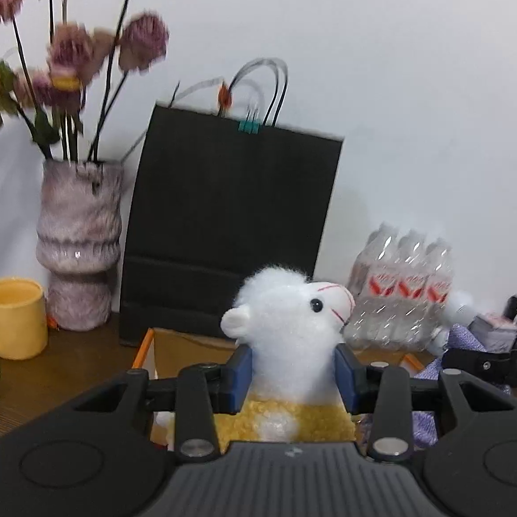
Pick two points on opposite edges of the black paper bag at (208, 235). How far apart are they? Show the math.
Actual size ≈ 25.0 cm
Opposite edges: (128, 220), (317, 257)
Size in pixels = √((317 − 128)² + (257 − 220)²) = 193 px
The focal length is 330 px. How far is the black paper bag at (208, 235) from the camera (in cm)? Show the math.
Distance = focal length × actual size ÷ size in pixels = 330 × 25.0 ÷ 193 = 42.7 cm
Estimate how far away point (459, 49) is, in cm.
50.3
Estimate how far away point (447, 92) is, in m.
0.527
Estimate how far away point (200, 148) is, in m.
0.385
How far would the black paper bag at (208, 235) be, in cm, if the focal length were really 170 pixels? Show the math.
Distance = focal length × actual size ÷ size in pixels = 170 × 25.0 ÷ 193 = 22.0 cm
